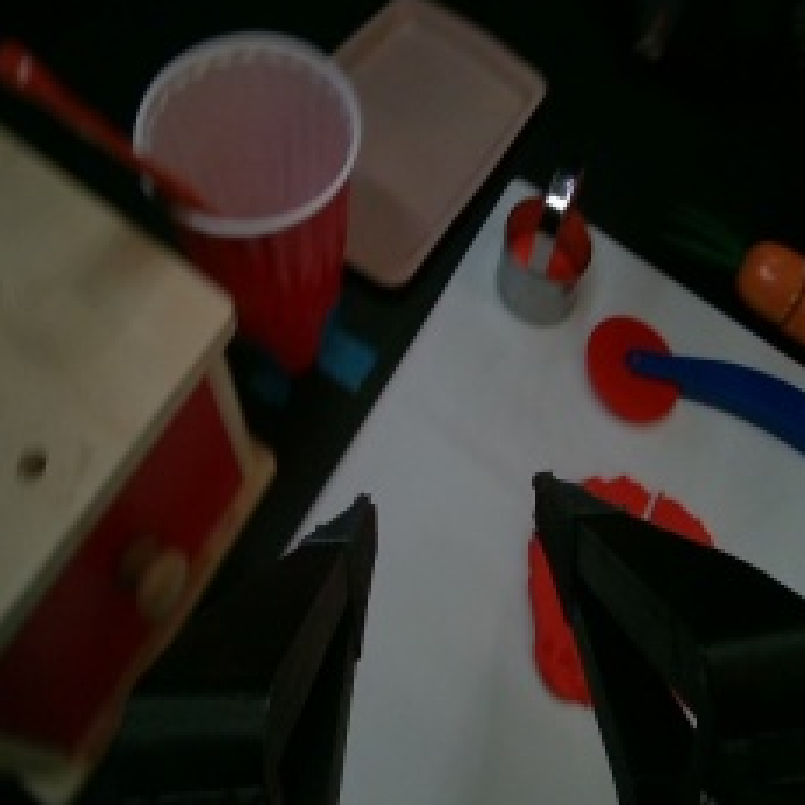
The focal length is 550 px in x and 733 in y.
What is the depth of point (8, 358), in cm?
17.6
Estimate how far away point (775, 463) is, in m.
0.294
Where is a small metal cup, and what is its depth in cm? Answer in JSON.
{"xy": [547, 246], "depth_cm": 27.6}
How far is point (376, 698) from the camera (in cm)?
23.6
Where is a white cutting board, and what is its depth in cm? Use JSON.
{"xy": [460, 754], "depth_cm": 23.1}
